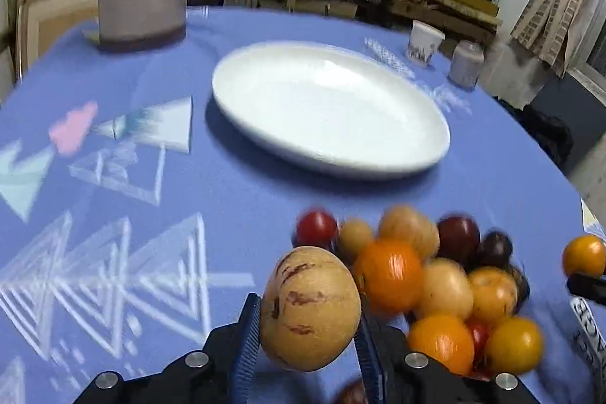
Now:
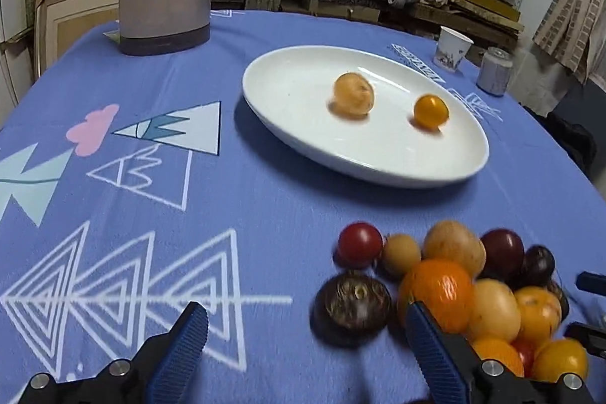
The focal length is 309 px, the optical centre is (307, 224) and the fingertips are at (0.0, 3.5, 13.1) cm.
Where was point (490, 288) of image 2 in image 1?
[442, 269]
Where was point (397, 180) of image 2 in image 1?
[356, 171]
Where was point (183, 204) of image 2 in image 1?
[156, 193]
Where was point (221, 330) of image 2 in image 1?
[189, 308]
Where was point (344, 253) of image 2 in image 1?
[301, 237]
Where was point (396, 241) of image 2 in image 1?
[350, 225]
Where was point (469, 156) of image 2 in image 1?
[429, 147]
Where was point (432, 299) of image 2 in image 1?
[379, 279]
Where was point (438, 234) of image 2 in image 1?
[389, 218]
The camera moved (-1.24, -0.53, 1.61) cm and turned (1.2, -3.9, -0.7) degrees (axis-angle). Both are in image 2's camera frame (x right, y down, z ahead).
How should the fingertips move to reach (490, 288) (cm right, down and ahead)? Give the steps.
Match in image 1: (442, 269)
Lens distortion: too large to triangulate
Estimated depth ≈ 15.5 cm
Right of the camera ≈ 10.7 cm
Down from the camera ≈ 3.8 cm
From the fingertips = (right, down, depth) - fingertips = (10.7, 3.8, 15.5) - (0.0, 3.5, 13.1) = (10.7, 0.3, 2.4) cm
If I closed now, would that point be between the fingertips? no
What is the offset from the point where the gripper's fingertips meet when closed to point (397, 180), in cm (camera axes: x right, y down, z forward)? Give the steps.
Match in image 1: (356, 171)
Lens distortion: too large to triangulate
Estimated depth ≈ 21.2 cm
Right of the camera ≈ 6.4 cm
Down from the camera ≈ -3.1 cm
From the fingertips = (right, down, depth) - fingertips = (6.4, -3.1, 21.2) - (0.0, 3.5, 13.1) = (6.4, -6.6, 8.1) cm
If I closed now, would that point be between the fingertips? no
